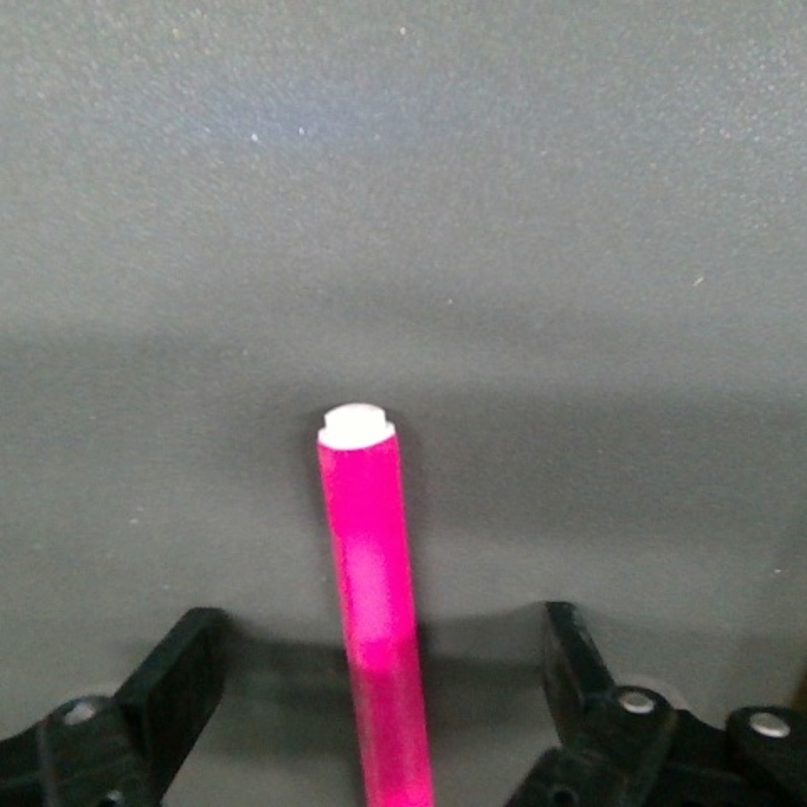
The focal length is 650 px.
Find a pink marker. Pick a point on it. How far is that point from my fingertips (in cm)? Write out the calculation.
Where the fingertips would meet: pixel (381, 657), depth: about 16.4 cm
Pink marker: pixel (374, 606), depth: about 13.5 cm
Forward = object depth - fingertip depth = 13.5 - 16.4 = -2.9 cm
Right of the fingertips: about 0.0 cm
Down from the fingertips: about -2.2 cm
Distance = sqrt(forward^2 + right^2 + down^2) = sqrt((-2.9)^2 + 0.0^2 + (-2.2)^2) = 3.6 cm
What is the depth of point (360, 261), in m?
0.129
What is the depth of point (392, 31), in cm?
11.9
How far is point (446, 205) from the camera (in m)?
0.127
